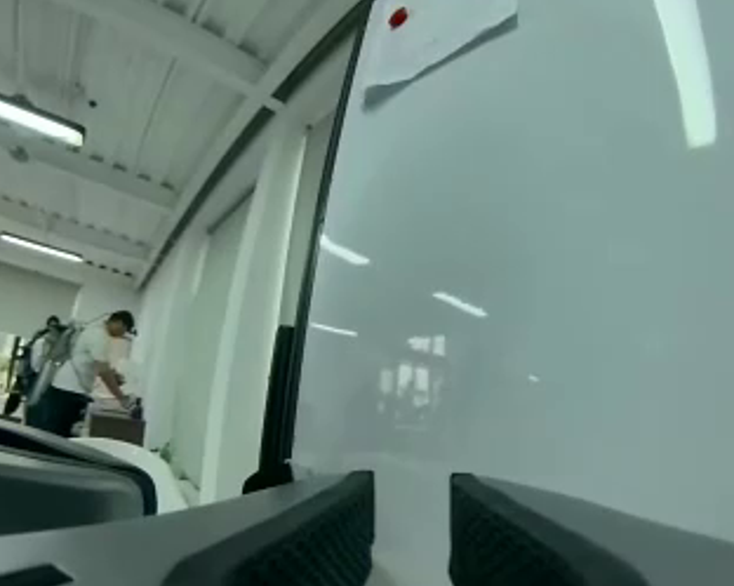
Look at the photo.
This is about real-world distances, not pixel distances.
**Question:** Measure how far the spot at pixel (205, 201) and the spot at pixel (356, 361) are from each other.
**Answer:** About 127.6 inches.

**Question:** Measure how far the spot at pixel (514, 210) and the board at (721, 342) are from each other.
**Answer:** About 5.0 inches.

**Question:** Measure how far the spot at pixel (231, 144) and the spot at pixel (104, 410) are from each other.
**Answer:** About 97.6 inches.

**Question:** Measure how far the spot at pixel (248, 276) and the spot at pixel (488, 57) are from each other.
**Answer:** About 61.6 inches.

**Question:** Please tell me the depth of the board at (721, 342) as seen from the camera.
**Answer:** About 3.8 inches.

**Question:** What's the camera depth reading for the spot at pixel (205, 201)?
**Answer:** Close to 119.8 inches.

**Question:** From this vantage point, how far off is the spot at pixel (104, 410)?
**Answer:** Depth: 107.8 inches.

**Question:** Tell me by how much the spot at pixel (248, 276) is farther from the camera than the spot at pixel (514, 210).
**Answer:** 57.9 inches farther.

